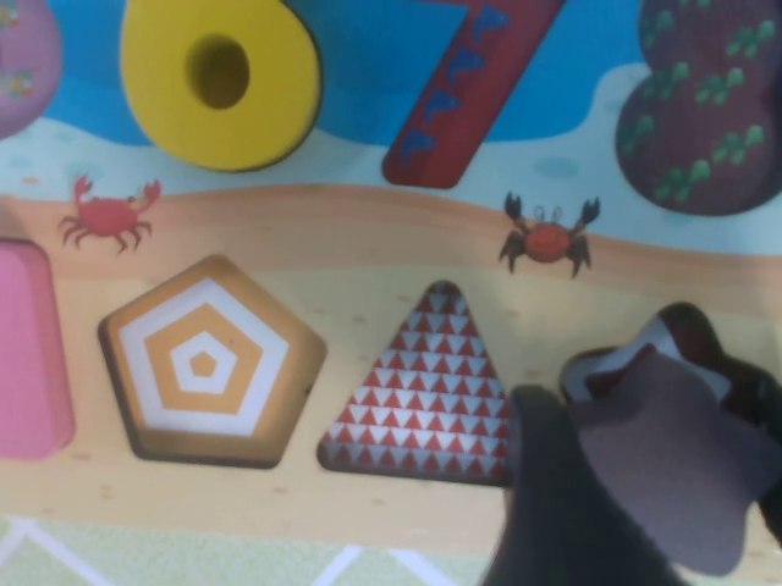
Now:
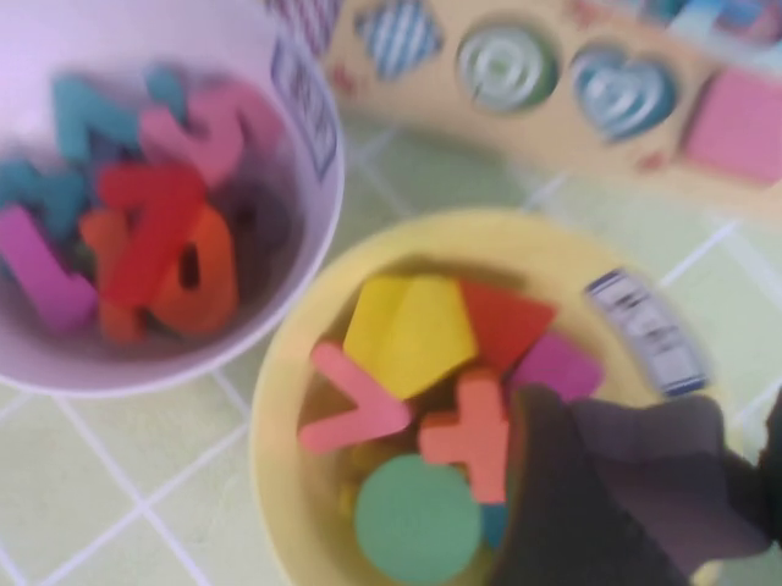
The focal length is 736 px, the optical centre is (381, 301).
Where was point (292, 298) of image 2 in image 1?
out of view
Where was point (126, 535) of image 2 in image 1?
out of view
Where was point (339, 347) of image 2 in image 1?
out of view
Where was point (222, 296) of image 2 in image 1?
out of view
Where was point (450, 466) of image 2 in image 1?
out of view
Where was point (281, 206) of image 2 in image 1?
out of view
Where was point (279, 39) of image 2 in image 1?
out of view
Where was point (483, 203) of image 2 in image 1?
out of view
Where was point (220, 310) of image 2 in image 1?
out of view
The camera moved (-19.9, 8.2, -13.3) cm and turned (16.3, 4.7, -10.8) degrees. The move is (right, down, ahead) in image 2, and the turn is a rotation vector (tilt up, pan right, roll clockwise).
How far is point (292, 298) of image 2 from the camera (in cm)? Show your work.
Match in image 1: out of view, so can't triangulate
Depth ~ 19.3 cm
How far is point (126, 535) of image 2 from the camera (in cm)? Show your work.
Match in image 1: out of view, so can't triangulate
Depth ~ 22.6 cm
